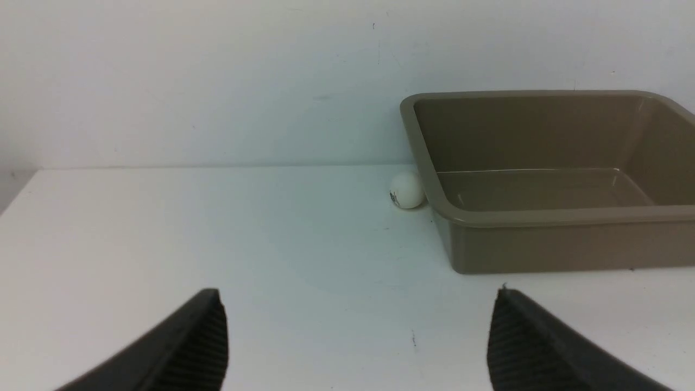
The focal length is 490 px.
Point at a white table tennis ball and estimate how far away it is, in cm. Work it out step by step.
Location: (406, 190)
Edges: (400, 172), (411, 208)
Apparent size = √((411 − 400)² + (208 − 172)²) = 38 px
Physical size ≈ 4.0 cm
Distance from the camera = focal length × physical size ÷ apparent size = 490 × 4.0 ÷ 38 = 51.6 cm
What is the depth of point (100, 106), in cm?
54.0
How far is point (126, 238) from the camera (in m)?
0.490
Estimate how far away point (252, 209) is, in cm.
53.1
